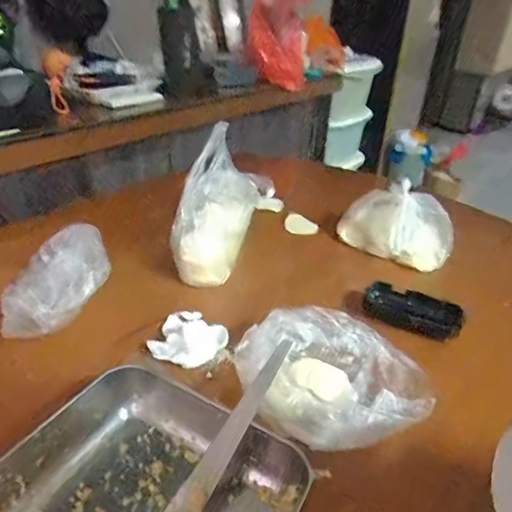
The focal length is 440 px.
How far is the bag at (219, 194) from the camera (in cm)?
59.5
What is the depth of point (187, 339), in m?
0.453
